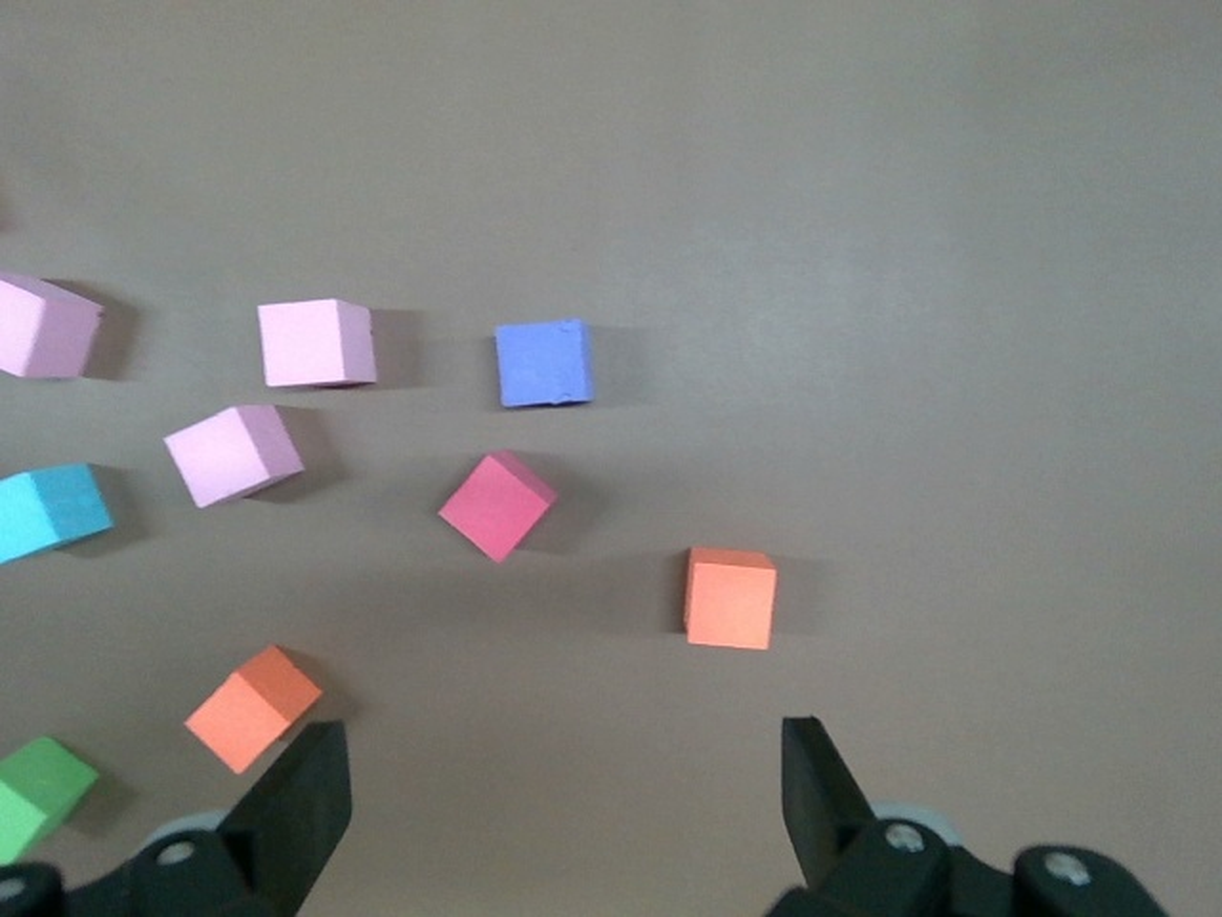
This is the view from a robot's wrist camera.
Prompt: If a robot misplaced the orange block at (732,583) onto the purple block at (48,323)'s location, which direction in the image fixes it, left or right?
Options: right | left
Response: right

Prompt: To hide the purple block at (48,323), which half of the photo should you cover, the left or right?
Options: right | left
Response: left

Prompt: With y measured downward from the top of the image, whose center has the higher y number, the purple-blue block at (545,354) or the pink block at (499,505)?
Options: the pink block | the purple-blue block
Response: the pink block

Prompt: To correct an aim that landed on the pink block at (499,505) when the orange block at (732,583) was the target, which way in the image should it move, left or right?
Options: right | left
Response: right

